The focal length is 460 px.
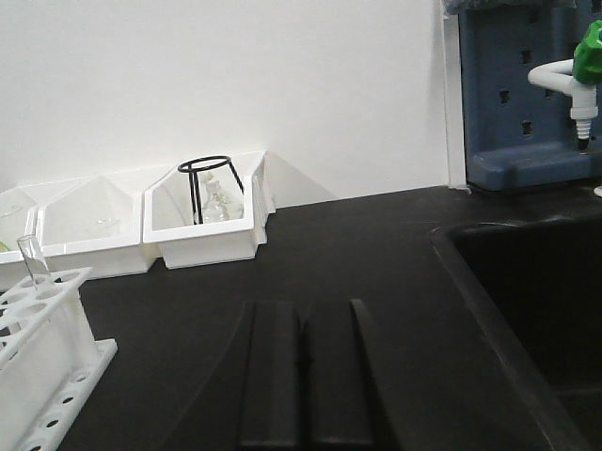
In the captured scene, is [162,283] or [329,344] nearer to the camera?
[329,344]

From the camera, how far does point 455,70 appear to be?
759 millimetres

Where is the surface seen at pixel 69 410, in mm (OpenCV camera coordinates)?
(-194, 168, 394)

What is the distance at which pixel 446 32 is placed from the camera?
0.743m

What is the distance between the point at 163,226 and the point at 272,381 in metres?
0.627

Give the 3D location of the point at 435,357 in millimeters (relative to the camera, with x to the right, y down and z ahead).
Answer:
(115, 127, 402)

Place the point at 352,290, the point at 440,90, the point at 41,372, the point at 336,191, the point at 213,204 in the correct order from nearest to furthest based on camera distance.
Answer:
the point at 41,372, the point at 352,290, the point at 213,204, the point at 440,90, the point at 336,191

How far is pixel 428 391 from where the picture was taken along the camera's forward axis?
7.8cm

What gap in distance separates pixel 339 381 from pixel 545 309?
671 mm

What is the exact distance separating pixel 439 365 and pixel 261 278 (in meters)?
0.270

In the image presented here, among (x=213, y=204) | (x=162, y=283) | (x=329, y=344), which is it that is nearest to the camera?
(x=329, y=344)

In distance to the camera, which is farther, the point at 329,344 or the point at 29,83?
the point at 29,83

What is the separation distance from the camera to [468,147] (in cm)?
78.6

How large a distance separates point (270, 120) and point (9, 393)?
57.4cm

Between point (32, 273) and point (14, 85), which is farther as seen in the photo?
point (14, 85)

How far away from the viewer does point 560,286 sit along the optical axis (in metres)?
0.645

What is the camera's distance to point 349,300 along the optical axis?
0.513 meters

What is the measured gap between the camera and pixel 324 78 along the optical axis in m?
0.785

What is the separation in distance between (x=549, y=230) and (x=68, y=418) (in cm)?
59.2

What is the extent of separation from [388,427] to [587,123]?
52.9cm

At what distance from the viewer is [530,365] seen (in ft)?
1.222

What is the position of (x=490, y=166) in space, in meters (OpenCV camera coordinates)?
(0.295, -0.068, 0.726)

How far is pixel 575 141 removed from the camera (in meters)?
0.761
